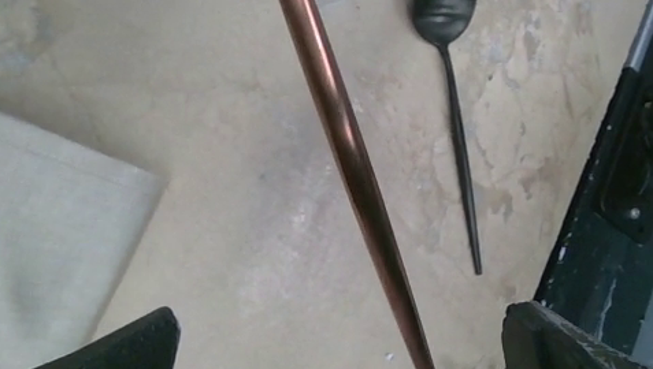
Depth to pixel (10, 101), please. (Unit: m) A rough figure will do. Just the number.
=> 0.28
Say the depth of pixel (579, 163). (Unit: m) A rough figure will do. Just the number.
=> 0.45
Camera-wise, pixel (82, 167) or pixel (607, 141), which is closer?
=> pixel (82, 167)
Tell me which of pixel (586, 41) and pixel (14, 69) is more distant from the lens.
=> pixel (586, 41)
